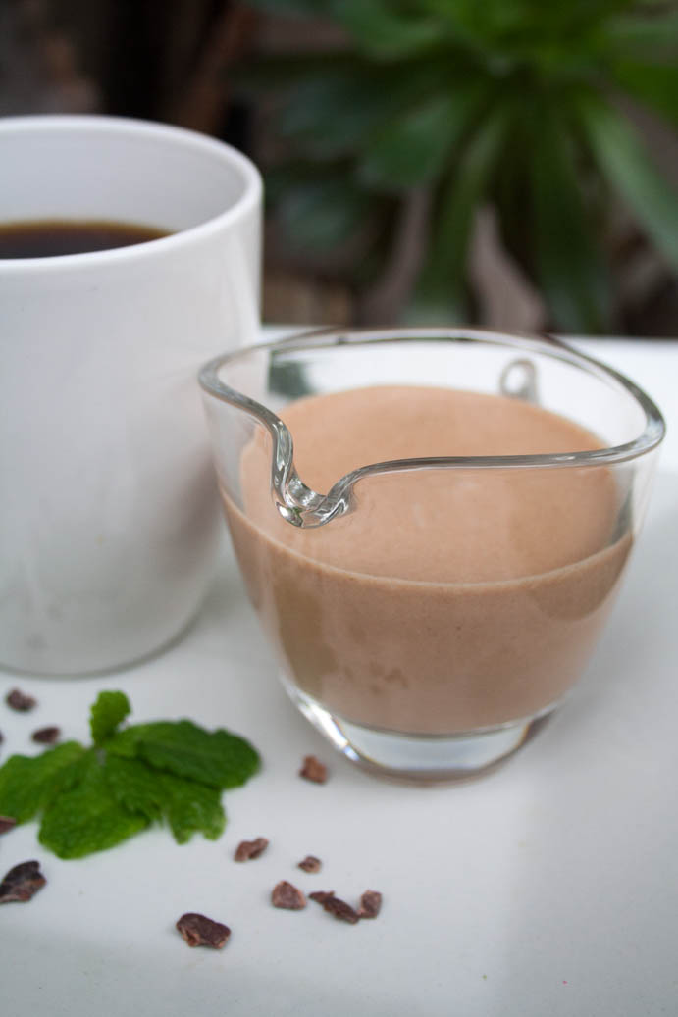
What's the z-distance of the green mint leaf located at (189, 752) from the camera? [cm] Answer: 29.8 centimeters
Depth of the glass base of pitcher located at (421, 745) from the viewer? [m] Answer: 0.291 meters
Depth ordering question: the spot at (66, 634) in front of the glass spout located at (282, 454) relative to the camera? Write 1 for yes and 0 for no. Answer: 0
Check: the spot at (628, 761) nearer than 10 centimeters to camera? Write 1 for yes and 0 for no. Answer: 0
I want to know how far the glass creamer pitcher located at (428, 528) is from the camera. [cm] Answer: 27.2 centimeters
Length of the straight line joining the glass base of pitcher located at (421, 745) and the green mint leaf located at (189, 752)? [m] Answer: 0.044 meters
